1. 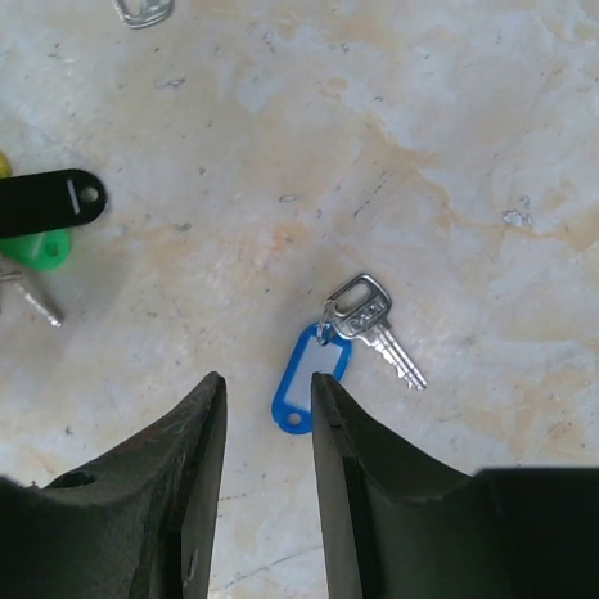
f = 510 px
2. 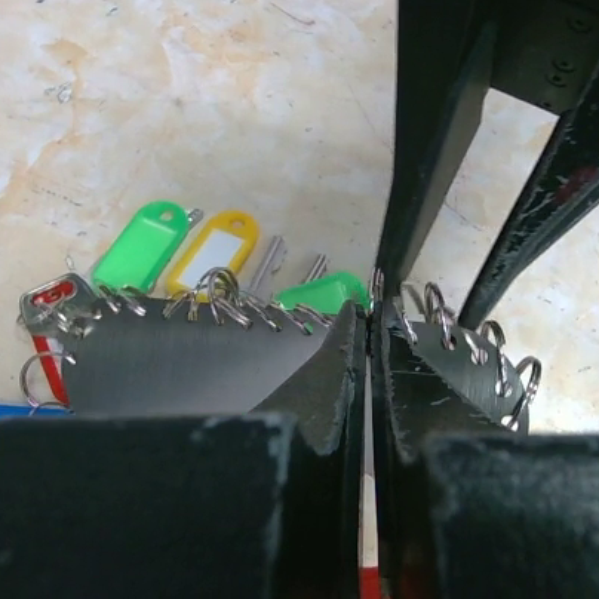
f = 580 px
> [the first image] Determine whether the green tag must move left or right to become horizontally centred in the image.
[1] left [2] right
[2]
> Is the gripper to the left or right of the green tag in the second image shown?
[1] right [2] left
[1]
